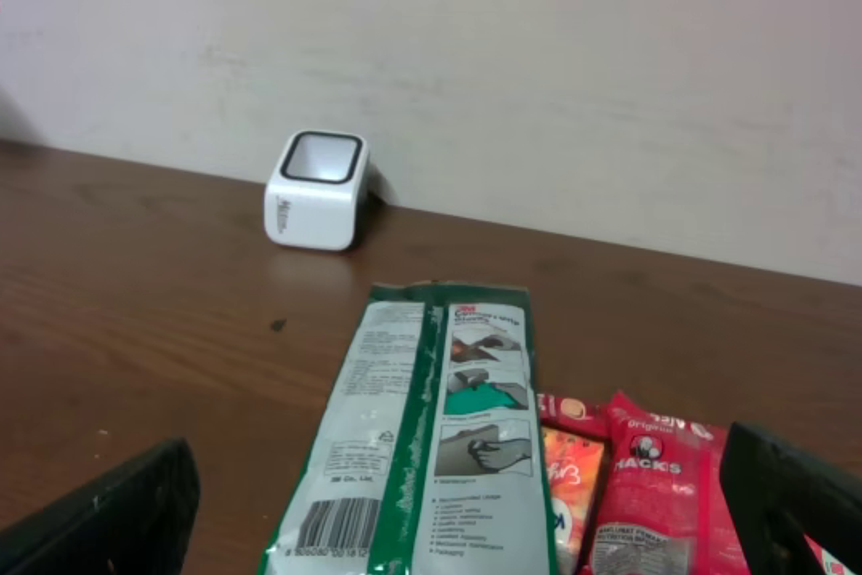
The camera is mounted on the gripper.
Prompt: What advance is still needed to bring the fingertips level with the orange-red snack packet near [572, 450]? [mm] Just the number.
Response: 152

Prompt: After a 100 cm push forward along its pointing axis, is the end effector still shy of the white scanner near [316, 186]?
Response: No.

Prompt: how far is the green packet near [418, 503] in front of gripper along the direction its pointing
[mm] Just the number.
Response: 115

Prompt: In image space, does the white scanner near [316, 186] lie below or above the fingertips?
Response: Above.

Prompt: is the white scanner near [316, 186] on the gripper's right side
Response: No.

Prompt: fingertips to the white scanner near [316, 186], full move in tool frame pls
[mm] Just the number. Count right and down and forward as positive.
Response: -130, 49, 419

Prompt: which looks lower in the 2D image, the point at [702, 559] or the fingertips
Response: The point at [702, 559].

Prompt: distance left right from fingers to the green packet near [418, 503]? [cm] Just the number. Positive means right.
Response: -1.5

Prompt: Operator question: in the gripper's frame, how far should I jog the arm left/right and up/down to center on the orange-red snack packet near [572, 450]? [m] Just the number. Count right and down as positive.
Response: 0.068, 0.131

